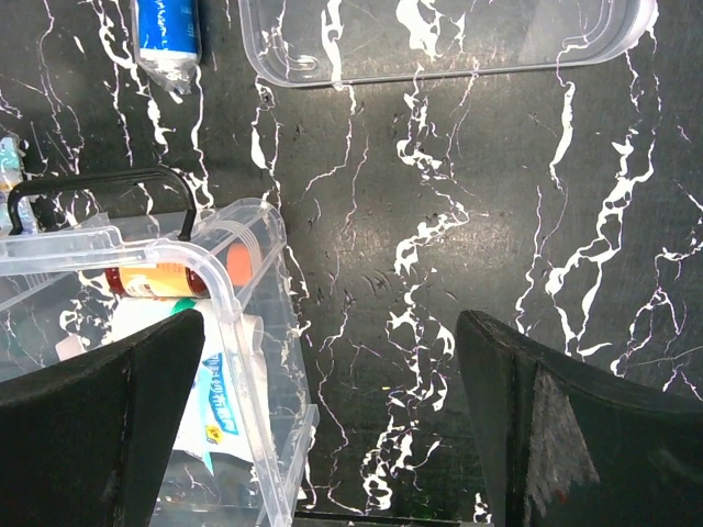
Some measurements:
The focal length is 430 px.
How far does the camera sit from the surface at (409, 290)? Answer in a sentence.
The camera sees the surface at (409, 290) at a depth of 31.8 centimeters.
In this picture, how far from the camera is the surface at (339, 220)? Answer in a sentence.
The camera sees the surface at (339, 220) at a depth of 30.4 centimeters.
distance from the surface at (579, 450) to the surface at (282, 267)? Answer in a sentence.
The distance from the surface at (579, 450) to the surface at (282, 267) is 26.6 centimeters.
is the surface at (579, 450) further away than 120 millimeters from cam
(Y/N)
N
